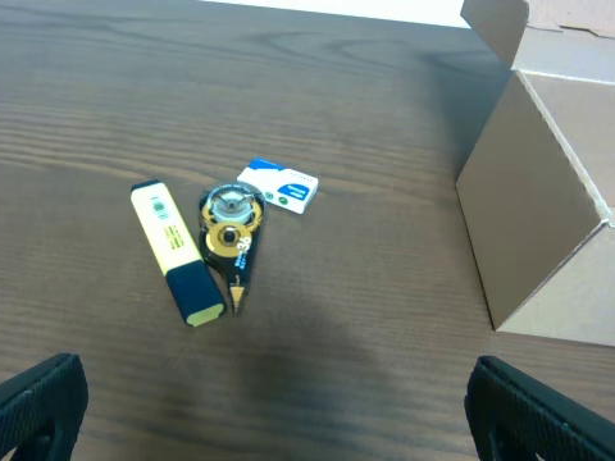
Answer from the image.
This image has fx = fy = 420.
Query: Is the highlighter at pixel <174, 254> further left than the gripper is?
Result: Yes.
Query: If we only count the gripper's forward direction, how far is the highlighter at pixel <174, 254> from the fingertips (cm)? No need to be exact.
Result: 15 cm.
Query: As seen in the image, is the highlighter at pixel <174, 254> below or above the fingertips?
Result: Above.
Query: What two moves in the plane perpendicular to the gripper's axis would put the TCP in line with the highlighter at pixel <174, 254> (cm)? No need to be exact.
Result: 6 cm to the left, 5 cm down.
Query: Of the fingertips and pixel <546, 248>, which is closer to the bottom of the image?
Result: The fingertips.
